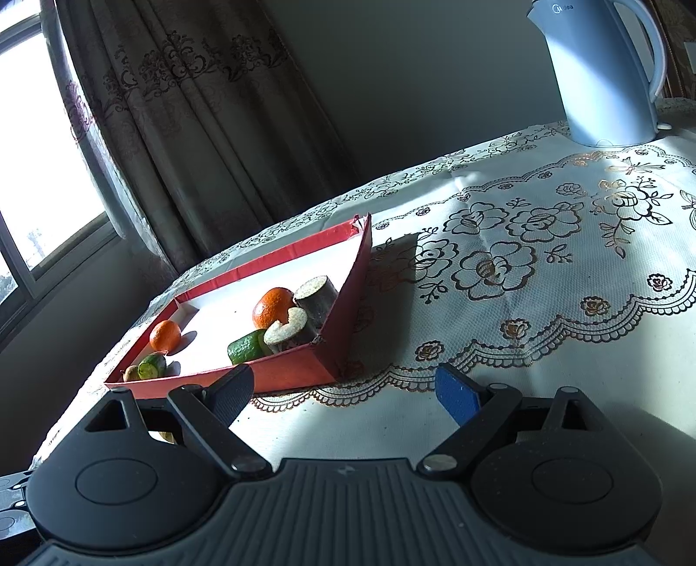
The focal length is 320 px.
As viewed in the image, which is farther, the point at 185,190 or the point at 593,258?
the point at 185,190

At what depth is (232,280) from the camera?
0.411m

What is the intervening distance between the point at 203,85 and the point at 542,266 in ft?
3.464

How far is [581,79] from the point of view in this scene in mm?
274

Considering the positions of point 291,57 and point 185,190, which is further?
point 291,57

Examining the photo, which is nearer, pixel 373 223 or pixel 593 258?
pixel 593 258

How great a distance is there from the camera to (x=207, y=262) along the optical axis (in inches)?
28.03

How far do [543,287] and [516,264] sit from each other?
36mm

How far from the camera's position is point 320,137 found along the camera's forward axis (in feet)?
4.078

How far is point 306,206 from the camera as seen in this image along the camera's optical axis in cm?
114.2

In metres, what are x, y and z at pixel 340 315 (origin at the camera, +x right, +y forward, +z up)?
(-0.002, 0.218, -0.017)

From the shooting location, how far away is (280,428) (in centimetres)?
18.9

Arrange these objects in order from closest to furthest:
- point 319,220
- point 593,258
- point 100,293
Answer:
point 593,258
point 319,220
point 100,293

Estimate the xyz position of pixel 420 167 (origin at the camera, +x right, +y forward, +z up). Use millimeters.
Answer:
(140, 562, 225)

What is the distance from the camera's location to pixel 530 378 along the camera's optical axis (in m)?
0.136

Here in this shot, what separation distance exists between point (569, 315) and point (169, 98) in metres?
1.065

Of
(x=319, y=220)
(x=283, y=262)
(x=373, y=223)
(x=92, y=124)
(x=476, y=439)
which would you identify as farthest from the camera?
(x=92, y=124)

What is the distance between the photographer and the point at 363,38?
0.982 meters

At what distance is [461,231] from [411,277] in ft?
0.241

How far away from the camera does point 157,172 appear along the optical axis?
2.489 ft

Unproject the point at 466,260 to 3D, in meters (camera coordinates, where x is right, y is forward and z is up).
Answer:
(0.096, 0.243, 0.023)

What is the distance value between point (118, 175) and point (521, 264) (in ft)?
3.017

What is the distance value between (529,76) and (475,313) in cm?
116.1
